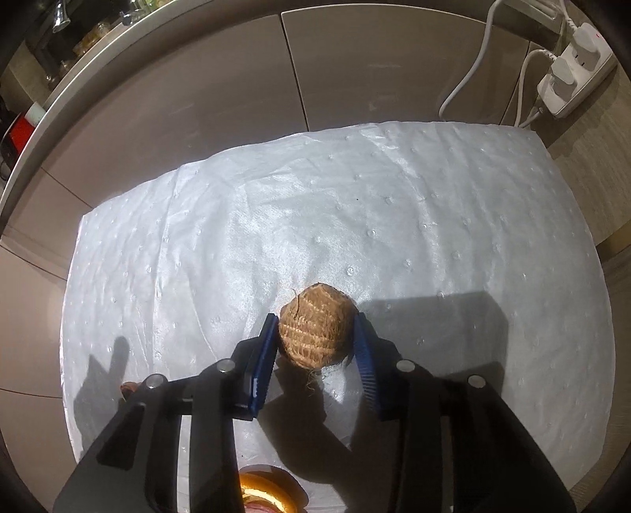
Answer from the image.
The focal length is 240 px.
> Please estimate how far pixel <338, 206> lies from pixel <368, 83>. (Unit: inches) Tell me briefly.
About 7 inches.
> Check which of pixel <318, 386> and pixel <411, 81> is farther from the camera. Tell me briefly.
Pixel <411, 81>.
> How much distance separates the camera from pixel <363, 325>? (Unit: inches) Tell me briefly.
Its depth is about 4 inches.
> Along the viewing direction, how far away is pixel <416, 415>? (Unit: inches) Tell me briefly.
2 inches from the camera.
